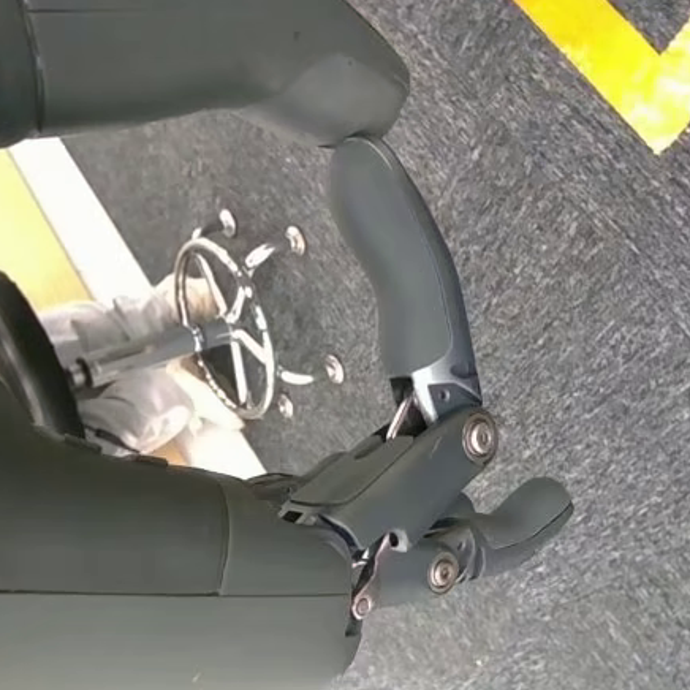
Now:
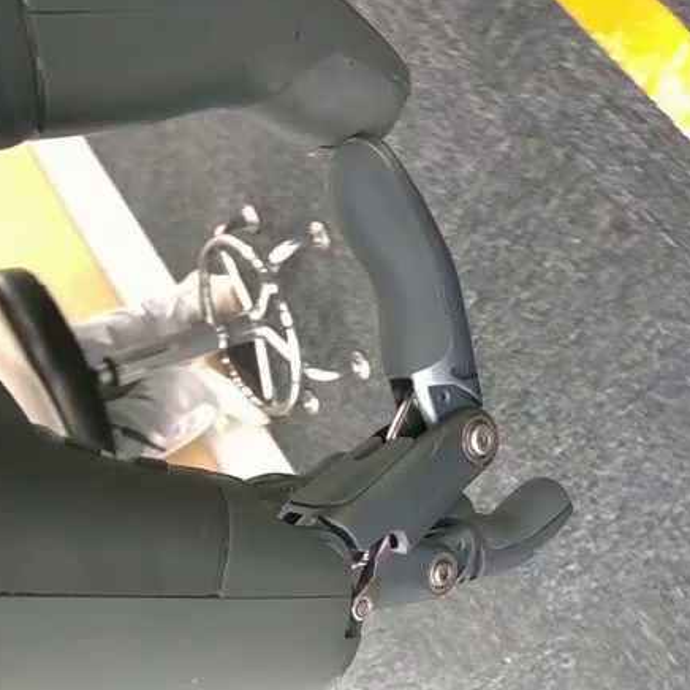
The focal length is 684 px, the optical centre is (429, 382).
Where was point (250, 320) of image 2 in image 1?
[226, 323]
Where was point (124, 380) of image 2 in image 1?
[97, 381]
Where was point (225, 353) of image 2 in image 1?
[200, 356]
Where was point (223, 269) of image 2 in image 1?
[199, 273]
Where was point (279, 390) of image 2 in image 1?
[254, 393]
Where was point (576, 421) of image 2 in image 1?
[545, 424]
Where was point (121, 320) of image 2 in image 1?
[91, 322]
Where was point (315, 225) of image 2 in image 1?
[291, 230]
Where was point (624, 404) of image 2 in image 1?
[590, 407]
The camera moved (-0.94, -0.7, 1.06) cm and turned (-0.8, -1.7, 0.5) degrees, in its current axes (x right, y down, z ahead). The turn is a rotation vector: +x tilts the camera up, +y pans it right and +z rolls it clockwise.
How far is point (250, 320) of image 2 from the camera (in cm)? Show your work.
Same point in image 1: (226, 323)
Lens distortion: small
Corrected for the turn = (226, 323) rotated by (0.8, 1.7, -0.5) degrees = (247, 316)
Disparity in y = 316 - 320 = -4 px, too small to triangulate
Depth by eye ~ 103.8 cm
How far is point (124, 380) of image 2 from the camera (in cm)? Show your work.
Same point in image 1: (97, 381)
Lens distortion: small
Corrected for the turn = (97, 381) rotated by (0.8, 1.7, -0.5) degrees = (122, 374)
Disparity in y = 374 - 380 = -6 px, too small to triangulate
Depth by eye ~ 98.4 cm
